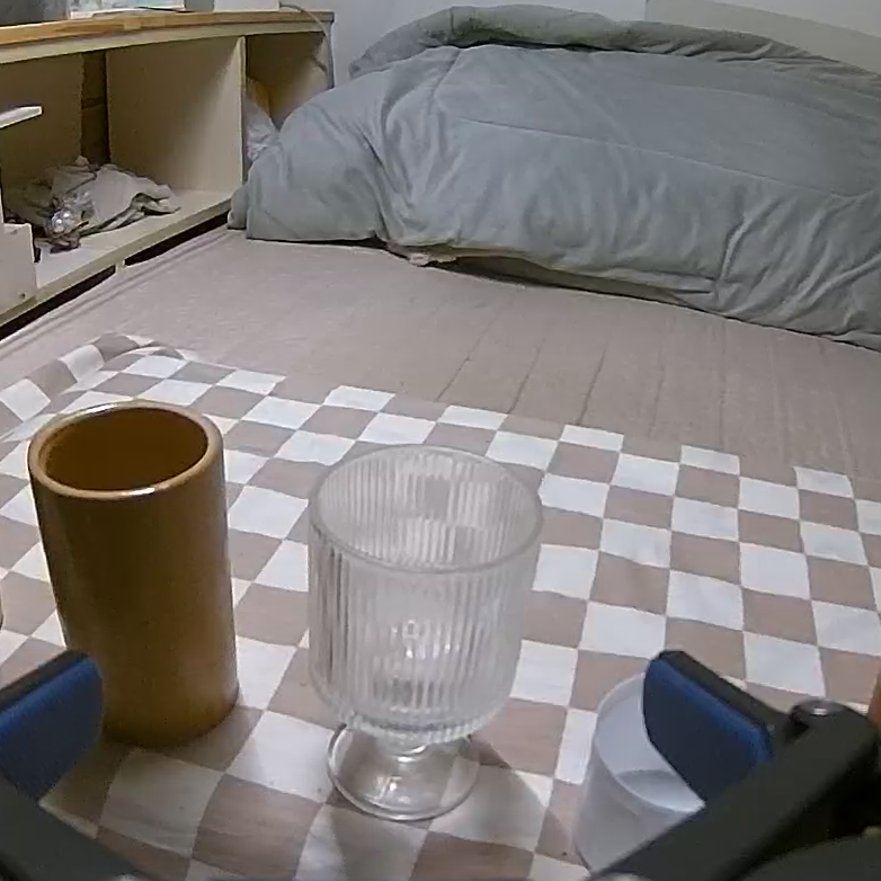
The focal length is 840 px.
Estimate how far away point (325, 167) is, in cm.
109.5
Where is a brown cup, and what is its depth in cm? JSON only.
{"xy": [151, 626], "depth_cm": 28.7}
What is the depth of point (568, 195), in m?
1.04
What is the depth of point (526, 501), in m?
0.26
